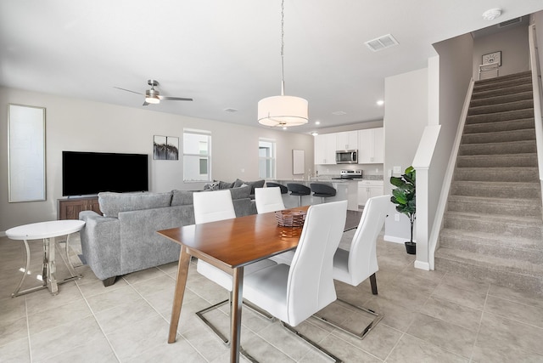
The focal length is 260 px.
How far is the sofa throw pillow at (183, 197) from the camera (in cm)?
309.1
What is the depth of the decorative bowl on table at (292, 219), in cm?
199.8
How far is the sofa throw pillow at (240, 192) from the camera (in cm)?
379.9
